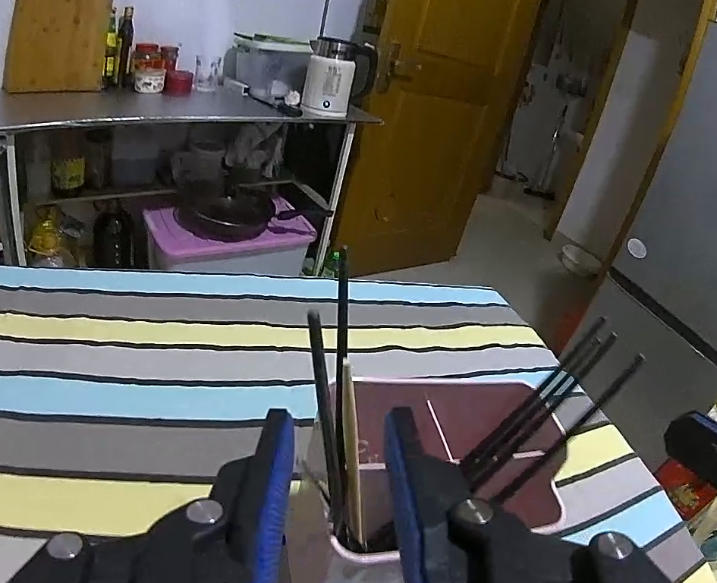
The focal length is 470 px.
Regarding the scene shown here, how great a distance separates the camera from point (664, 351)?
1056 millimetres

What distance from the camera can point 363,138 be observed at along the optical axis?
158.9cm

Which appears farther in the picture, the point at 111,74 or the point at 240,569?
the point at 111,74

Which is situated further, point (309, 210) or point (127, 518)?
point (309, 210)

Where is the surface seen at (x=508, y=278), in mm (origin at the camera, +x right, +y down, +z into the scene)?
(796, -68, 2390)

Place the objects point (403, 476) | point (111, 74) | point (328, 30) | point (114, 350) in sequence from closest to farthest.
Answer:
point (403, 476)
point (114, 350)
point (111, 74)
point (328, 30)

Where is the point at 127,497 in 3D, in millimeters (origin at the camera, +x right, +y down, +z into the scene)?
(-165, 149, 284)

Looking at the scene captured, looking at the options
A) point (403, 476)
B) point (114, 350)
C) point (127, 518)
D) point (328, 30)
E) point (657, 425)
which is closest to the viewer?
point (403, 476)

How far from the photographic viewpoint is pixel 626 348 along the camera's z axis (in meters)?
1.15

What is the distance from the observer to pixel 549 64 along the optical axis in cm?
334.0

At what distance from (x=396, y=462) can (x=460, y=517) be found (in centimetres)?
2.9

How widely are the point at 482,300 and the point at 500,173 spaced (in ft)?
10.61

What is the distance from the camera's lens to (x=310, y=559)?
0.779ft

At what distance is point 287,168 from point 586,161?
211.8 centimetres

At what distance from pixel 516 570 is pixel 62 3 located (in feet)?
5.13

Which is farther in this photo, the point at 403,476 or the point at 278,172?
the point at 278,172

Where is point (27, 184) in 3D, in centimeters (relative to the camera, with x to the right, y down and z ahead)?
(-99.0, -32.9, 112.4)

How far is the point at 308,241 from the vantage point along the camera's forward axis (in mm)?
1531

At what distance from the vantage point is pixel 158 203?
1.46 meters

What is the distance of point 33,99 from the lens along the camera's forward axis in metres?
1.00

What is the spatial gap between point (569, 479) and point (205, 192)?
1355 mm

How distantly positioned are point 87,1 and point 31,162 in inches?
20.47

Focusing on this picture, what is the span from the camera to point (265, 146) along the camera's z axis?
1.58 metres
